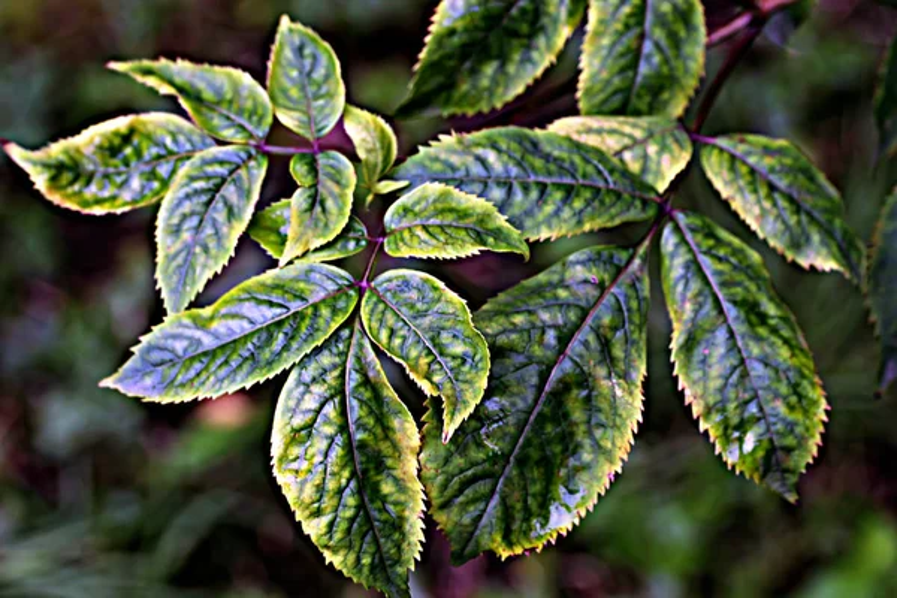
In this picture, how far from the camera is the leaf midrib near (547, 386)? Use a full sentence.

Looking through the camera, the leaf midrib near (547, 386) is about 27.4 centimetres away.

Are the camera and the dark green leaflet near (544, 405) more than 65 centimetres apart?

no

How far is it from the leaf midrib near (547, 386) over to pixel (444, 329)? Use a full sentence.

From the leaf midrib near (547, 386) to pixel (444, 329) it is 3.3 centimetres.

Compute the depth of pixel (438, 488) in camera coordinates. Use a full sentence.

The camera is separated from pixel (438, 488) by 26.3 centimetres.

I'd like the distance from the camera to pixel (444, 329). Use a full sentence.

The estimated depth of pixel (444, 329) from the camera is 25.8 centimetres.

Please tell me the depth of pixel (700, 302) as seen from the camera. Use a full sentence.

The distance between the camera and pixel (700, 302) comes out to 29.4 centimetres.

